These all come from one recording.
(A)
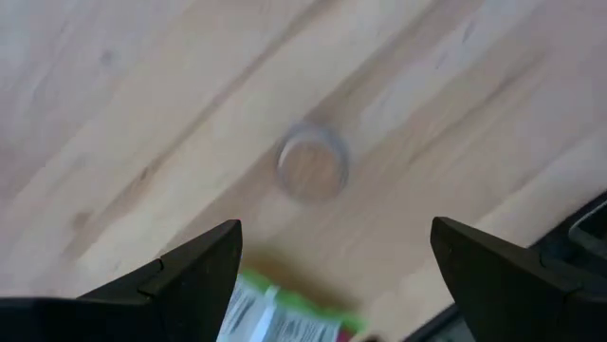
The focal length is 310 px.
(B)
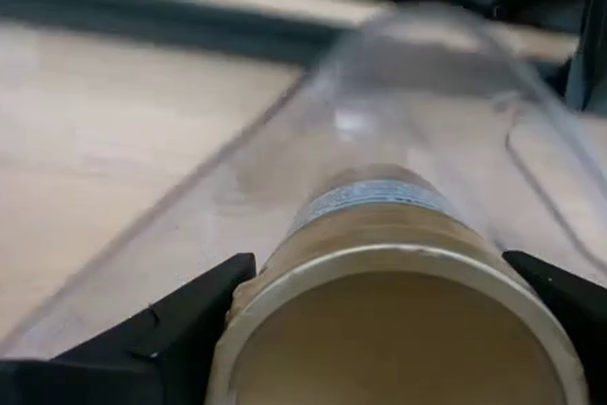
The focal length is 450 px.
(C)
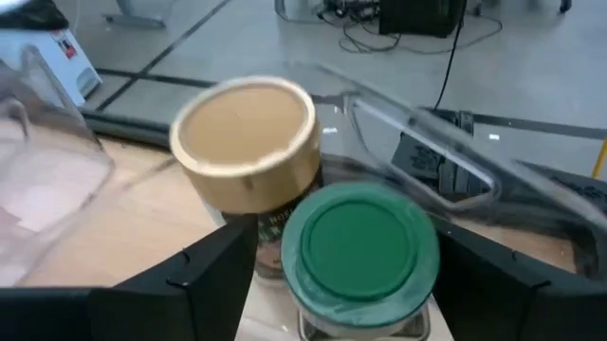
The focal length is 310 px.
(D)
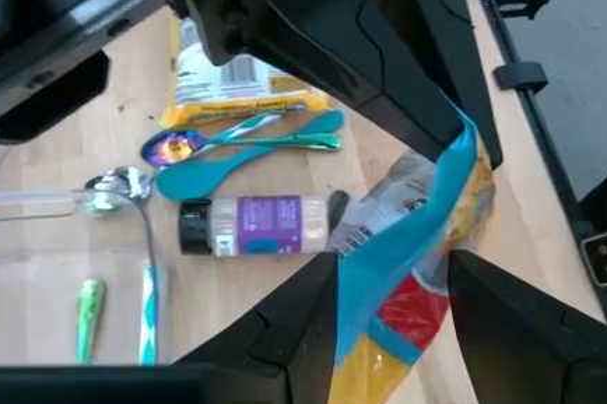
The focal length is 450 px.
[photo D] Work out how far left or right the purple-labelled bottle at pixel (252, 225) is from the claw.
Left 8.2 cm.
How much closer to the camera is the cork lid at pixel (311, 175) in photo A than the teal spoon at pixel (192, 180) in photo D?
17.1 cm.
